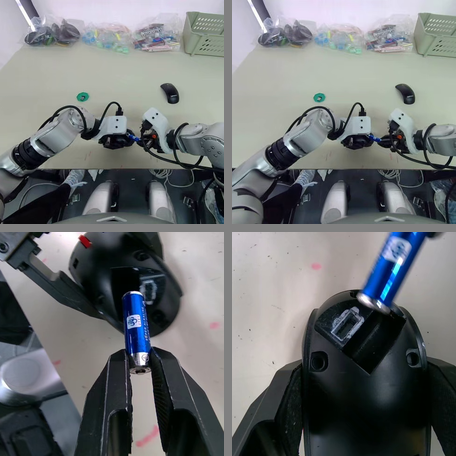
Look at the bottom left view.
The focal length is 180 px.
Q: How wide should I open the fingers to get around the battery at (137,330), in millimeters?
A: Around 14 mm
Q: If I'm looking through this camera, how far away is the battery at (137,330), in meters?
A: Around 0.098 m
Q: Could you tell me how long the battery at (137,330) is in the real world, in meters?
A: Around 0.048 m
